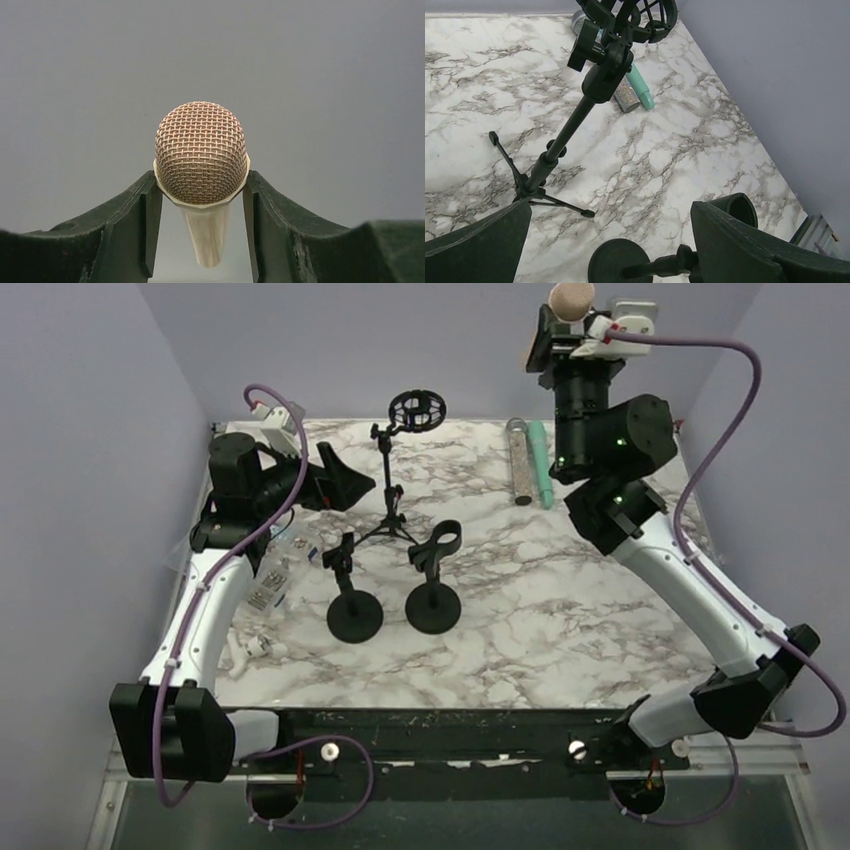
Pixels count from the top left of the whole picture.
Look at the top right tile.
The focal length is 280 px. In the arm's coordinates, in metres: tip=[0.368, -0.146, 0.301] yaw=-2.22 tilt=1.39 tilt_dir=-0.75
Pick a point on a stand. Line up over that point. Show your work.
Stand: at (581, 112)
Going straight down, the gripper lands at: (518, 276)
Gap right in the picture ≈ -0.012 m (measured in the arm's xy plane; from this camera angle, the point appears right of the landing spot)
Gap up in the picture ≈ 0.087 m
Picture right, in the arm's axes = (cos(yaw), sin(yaw)) = (cos(-2.22), sin(-2.22)) = (-0.605, -0.797)
Picture up, in the arm's axes = (-sin(yaw), cos(yaw)) = (0.797, -0.605)
Move = gap right × picture right + gap up × picture up = -0.012 × (-0.605, -0.797) + 0.087 × (0.797, -0.605) = (0.077, -0.043) m
Target = tip + move = (0.368, -0.146) + (0.077, -0.043) = (0.445, -0.189) m
Distance to move = √(0.077² + (-0.043)²) = 0.088 m
Lined up before moving (within 0.02 m)? 0.088 ≥ 0.02, so no
